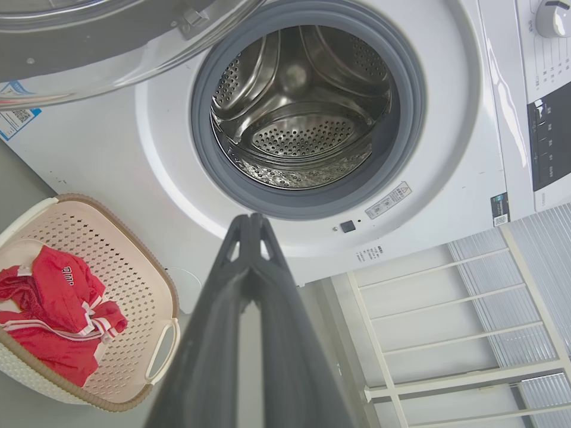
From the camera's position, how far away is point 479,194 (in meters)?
0.497

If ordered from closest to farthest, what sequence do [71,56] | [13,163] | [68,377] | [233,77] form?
[71,56] → [68,377] → [13,163] → [233,77]

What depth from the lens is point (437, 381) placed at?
180.4cm

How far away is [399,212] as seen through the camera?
0.539 metres

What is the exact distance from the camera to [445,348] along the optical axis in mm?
1828

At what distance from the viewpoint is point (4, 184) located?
463mm

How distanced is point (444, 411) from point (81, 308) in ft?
6.882

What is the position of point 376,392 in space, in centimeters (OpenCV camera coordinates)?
(56.0, 111.4, 191.3)

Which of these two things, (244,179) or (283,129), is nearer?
(244,179)

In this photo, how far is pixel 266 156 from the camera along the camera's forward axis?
2.933ft

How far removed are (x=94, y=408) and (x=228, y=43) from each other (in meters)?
0.643

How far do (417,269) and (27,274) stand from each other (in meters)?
2.011

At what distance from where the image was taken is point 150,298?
22.08 inches

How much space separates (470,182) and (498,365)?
174.4cm

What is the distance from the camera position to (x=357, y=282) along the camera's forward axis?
212.7cm

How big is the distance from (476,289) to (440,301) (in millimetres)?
209

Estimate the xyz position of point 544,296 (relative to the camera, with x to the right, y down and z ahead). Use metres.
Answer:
(1.419, 0.456, 1.723)

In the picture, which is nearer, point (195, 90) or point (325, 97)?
point (195, 90)

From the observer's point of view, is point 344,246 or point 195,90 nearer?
point 195,90

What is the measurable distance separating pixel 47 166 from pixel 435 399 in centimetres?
221.0

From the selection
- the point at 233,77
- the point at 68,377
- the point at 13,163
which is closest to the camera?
the point at 68,377

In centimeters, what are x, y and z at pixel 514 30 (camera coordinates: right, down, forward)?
(27.9, -22.4, 36.7)

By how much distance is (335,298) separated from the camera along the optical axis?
2142 mm
